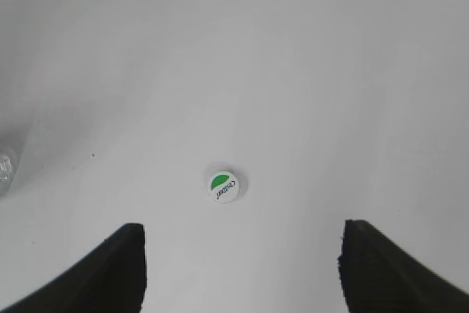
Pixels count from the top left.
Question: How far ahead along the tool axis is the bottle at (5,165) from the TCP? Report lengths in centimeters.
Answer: About 22.5 cm

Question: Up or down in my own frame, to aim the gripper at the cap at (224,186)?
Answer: Down

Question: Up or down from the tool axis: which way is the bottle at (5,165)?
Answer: Down

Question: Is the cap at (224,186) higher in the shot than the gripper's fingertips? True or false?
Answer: True

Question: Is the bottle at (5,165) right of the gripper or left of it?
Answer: Left

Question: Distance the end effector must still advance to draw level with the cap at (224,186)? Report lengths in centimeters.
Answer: About 21.2 cm

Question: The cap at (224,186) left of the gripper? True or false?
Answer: True

